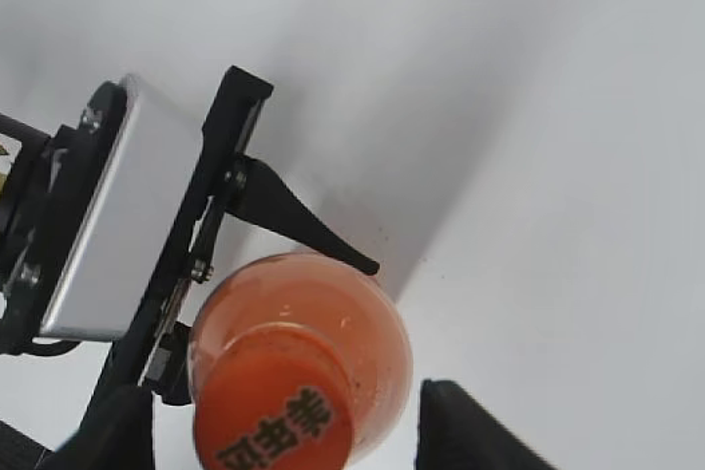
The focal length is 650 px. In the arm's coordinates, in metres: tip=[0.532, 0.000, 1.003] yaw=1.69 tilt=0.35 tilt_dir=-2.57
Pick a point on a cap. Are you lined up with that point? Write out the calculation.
Cap: pixel (274, 422)
Spot straight below the gripper: (287, 434)
Error right in the picture ~ -0.001 m
Error up in the picture ~ 0.004 m
Picture right, in the arm's axes = (cos(yaw), sin(yaw)) = (cos(1.69), sin(1.69)) = (-0.119, 0.993)
Picture up, in the arm's axes = (-sin(yaw), cos(yaw)) = (-0.993, -0.119)
Move = error right * picture right + error up * picture up = -0.001 * (-0.119, 0.993) + 0.004 * (-0.993, -0.119) = (-0.004, -0.001) m
Goal = tip + move = (0.532, 0.000) + (-0.004, -0.001) = (0.528, -0.001) m
Length of the move = sqrt((-0.004)**2 + (-0.001)**2) = 0.004 m
Lined up (within 0.02 m)? 0.004 < 0.02, so yes
